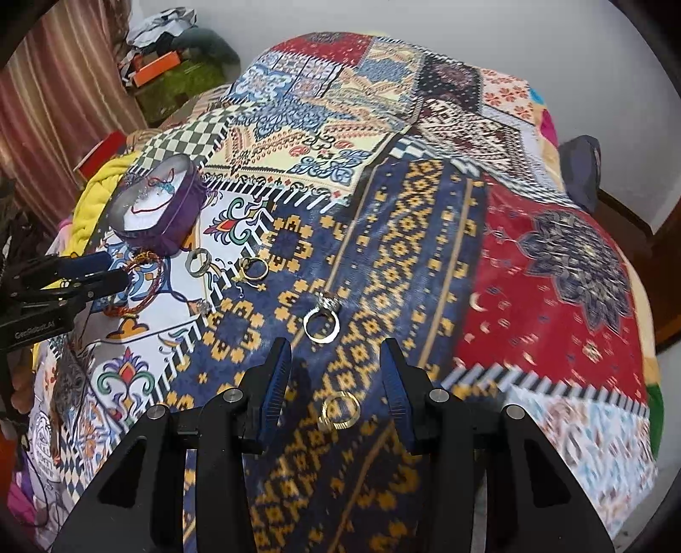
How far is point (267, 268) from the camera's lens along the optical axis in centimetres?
17.7

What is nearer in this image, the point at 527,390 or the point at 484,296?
the point at 527,390

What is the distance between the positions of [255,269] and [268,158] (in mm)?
99

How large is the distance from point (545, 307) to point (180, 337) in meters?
0.222

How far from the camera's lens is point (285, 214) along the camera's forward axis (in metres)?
0.185

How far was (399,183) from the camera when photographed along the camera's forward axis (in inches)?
6.85

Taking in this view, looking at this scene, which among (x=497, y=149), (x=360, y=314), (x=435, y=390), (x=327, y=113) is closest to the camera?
(x=435, y=390)

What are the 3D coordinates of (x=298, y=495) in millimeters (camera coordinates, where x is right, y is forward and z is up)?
(-17, 101, -111)

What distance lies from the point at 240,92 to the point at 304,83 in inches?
5.54

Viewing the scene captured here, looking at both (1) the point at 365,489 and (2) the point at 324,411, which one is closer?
(1) the point at 365,489

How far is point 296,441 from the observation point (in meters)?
0.121

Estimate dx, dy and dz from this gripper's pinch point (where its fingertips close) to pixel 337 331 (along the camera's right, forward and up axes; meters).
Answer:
(0.002, 0.022, 0.007)

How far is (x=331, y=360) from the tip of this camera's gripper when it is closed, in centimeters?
1.5

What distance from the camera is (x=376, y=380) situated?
5.37 inches

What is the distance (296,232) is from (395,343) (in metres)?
0.105

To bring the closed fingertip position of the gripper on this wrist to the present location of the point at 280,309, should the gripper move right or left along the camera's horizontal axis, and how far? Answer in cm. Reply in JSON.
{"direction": "left", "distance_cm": 3.3}

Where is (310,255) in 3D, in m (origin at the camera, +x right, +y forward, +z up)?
(-0.015, 0.176, 0.018)

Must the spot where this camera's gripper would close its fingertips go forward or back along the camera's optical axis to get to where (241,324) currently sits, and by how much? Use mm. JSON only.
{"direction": "forward", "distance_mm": 24}

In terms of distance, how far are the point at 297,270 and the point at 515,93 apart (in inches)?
25.10

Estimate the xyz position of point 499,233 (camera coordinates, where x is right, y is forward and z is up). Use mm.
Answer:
(117, 155, 33)

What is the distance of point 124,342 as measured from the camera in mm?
147

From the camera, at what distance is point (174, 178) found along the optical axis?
20.1cm

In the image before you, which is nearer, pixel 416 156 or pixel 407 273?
pixel 407 273

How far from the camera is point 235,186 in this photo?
207 millimetres

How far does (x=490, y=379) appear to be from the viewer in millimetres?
98

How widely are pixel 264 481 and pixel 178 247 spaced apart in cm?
18.1

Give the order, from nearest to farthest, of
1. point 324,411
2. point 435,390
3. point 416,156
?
point 435,390
point 324,411
point 416,156
